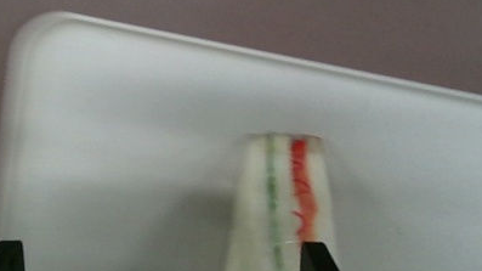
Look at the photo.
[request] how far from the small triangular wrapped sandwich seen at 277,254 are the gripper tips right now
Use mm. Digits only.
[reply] 117
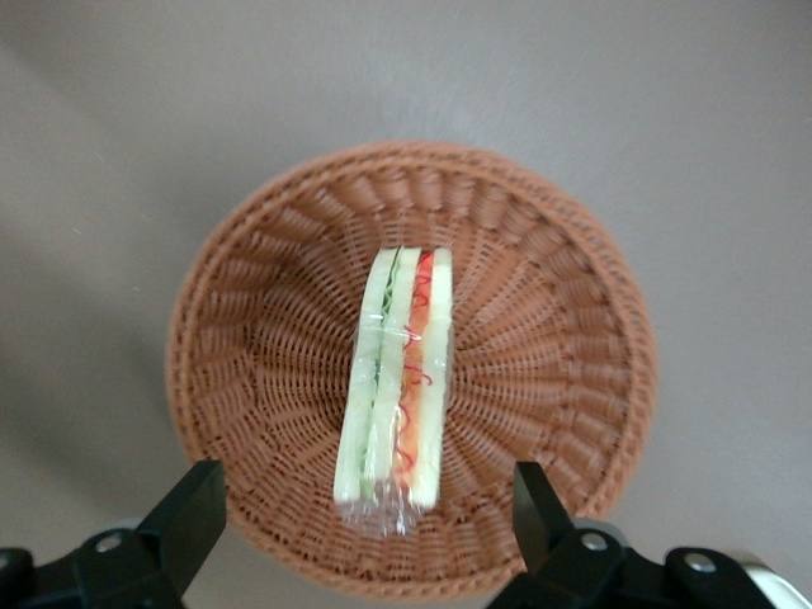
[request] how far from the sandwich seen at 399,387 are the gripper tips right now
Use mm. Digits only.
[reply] 87
